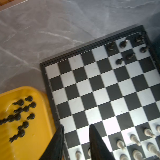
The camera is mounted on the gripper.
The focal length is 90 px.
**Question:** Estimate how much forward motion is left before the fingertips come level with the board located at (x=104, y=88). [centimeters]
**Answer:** 14.3 cm forward.

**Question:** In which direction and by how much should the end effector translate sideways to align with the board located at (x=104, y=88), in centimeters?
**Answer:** Roughly 7.6 cm to the right.

